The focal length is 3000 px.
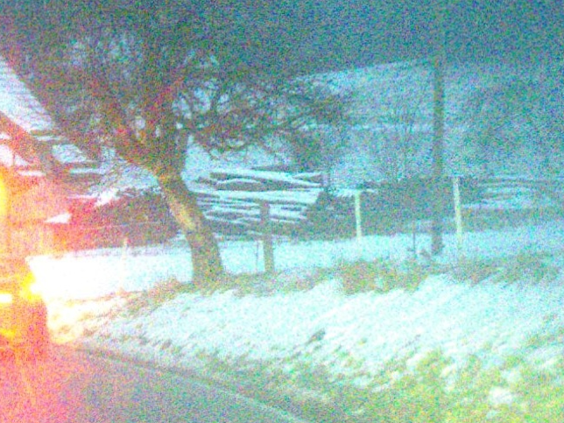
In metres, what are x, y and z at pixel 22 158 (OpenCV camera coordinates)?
(-5.20, -1.07, 60.06)

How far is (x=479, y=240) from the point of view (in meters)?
33.3

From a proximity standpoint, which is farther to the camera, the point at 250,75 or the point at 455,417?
the point at 250,75

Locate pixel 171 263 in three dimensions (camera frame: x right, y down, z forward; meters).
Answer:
(-2.22, 1.02, 60.11)

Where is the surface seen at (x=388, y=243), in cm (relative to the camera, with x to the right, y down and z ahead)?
(141, 43, 3980)

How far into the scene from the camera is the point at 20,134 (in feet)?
197

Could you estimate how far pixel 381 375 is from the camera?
26608 mm

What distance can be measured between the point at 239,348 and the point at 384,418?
11.4m

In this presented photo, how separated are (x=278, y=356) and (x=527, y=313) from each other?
23.6ft

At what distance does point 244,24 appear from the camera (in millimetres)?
46794

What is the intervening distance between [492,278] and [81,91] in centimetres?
3081

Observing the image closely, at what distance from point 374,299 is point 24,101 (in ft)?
89.6

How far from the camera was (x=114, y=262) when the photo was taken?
60.0 meters

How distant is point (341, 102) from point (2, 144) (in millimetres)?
11755

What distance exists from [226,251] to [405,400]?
25.7 metres

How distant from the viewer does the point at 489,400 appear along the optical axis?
20.9 meters

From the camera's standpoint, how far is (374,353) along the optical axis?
2844 centimetres

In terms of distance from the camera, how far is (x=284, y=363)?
3172 cm

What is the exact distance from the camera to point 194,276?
49.4 metres
